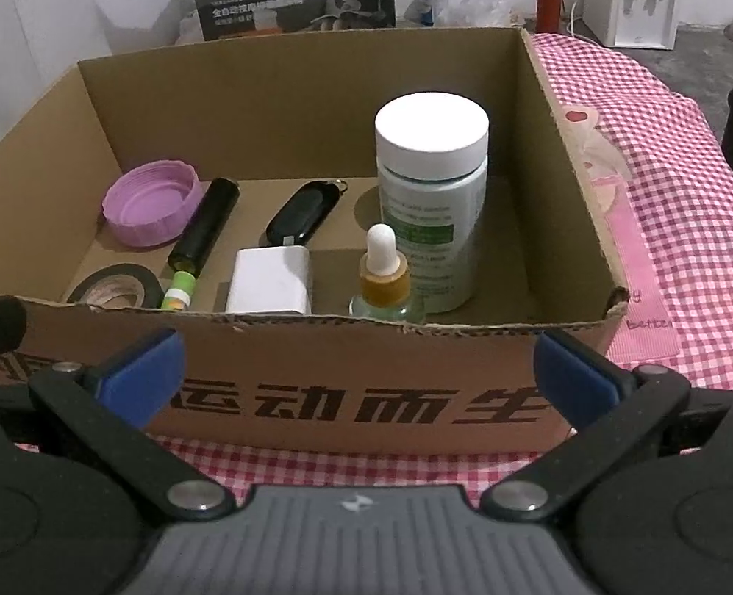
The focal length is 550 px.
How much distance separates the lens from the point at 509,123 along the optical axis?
32.5 centimetres

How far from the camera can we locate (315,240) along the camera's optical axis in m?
0.331

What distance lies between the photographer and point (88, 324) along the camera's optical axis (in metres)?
0.161

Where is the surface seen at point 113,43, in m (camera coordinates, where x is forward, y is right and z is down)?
(1.265, -0.699, -0.672)

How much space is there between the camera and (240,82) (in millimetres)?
326

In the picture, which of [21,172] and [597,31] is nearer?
[21,172]

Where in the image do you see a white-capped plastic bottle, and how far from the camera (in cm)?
[433, 205], 22.5 cm

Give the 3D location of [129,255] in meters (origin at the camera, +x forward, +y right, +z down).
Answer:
(0.337, -0.156, -0.024)

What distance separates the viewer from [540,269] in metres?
0.256

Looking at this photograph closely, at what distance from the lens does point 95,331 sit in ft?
0.537

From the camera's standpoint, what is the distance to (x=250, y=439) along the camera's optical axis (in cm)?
24.0

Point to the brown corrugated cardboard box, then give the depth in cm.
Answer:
[387, 404], 19.7 cm

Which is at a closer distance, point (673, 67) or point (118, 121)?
point (118, 121)

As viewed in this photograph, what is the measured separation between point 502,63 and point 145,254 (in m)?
0.255

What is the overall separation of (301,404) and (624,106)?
1.172 ft

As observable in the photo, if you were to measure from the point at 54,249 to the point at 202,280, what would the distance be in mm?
106

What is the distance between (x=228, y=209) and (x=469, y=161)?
0.187 m

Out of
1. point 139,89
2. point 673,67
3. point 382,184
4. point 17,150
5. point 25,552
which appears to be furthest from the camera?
point 673,67

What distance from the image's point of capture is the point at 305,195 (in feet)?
1.111
